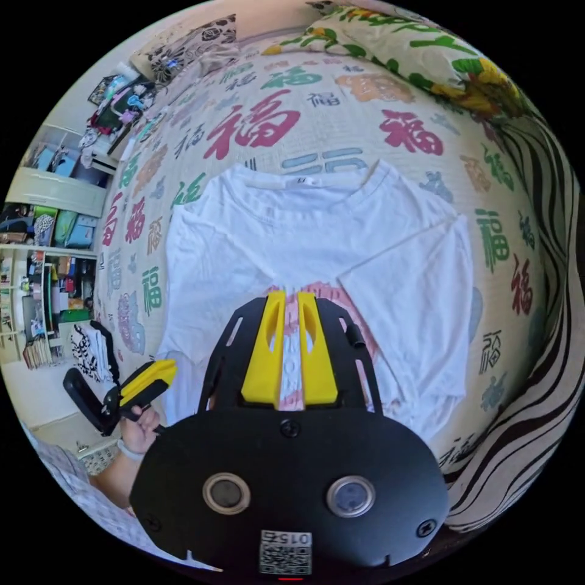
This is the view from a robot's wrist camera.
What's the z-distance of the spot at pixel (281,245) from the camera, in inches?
~8.9 in
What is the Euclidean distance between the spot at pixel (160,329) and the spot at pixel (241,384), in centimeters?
~36.0 cm
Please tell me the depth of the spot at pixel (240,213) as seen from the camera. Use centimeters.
~24.0 cm
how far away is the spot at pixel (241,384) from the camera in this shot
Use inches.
~2.4 in
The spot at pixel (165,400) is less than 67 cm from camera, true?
yes
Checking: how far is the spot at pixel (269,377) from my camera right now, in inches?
~2.6 in
